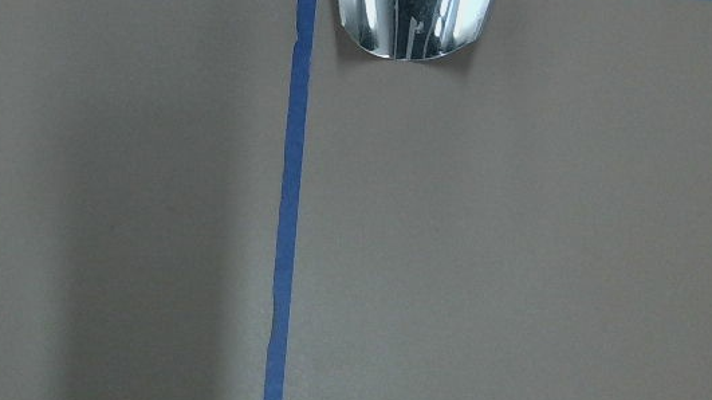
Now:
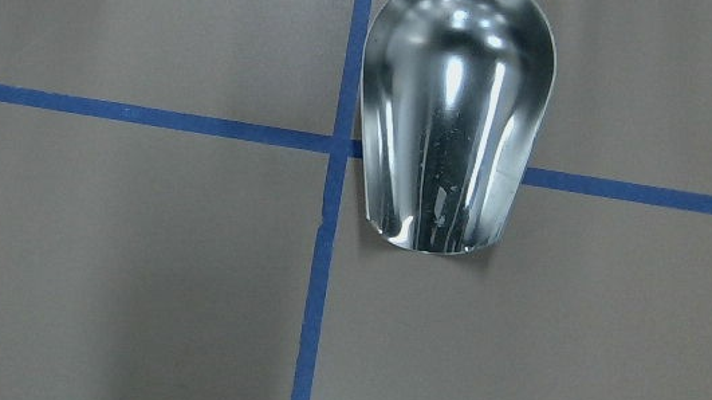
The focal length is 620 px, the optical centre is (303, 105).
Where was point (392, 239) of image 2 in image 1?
[370, 50]
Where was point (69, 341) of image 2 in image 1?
[55, 176]
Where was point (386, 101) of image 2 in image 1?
out of view
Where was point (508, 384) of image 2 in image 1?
[489, 179]
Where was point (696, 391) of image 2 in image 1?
[669, 171]
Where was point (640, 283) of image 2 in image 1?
[618, 74]
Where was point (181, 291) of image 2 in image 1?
[161, 119]
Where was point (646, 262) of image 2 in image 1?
[625, 53]
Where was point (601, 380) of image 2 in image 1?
[578, 169]
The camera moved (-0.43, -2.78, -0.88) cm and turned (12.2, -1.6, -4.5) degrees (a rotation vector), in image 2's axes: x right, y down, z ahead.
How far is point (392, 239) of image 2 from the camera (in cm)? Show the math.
In image 1: (370, 50)
Lens distortion: small
Corrected for the turn = (370, 50) rotated by (-12.2, 1.6, 4.5) degrees = (387, 189)
Parallax in y = 189 − 239 = -50 px
Pixels from centre = 189 − 105 = 84 px
Depth = (focal length × move down − pixels from centre × move ahead) ÷ parallax = (620 × (-2.78) − 84 × (-0.88)) ÷ (-50) = (-1723.6 − (-73.92)) ÷ (-50) = -1649.68 ÷ (-50) = 33.0 cm
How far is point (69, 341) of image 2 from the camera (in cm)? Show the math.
In image 1: (55, 176)
Lens distortion: small
Corrected for the turn = (55, 176) rotated by (-12.2, 1.6, 4.5) degrees = (54, 293)
Parallax in y = 293 − 341 = -48 px
Pixels from centre = 293 − 105 = 188 px
Depth = (focal length × move down − pixels from centre × move ahead) ÷ parallax = (620 × (-2.78) − 188 × (-0.88)) ÷ (-48) = (-1723.6 − (-165.44)) ÷ (-48) = -1558.16 ÷ (-48) = 32.5 cm
